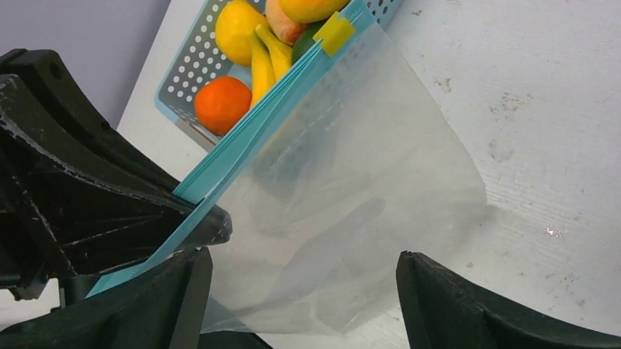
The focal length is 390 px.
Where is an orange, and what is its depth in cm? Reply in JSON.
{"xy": [224, 96], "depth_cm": 47.1}
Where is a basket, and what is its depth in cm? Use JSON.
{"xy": [200, 65], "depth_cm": 52.9}
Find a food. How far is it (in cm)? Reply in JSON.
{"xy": [238, 21], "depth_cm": 47.0}
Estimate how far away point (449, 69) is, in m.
0.406
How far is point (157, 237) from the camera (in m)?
0.201
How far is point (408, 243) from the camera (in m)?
0.398
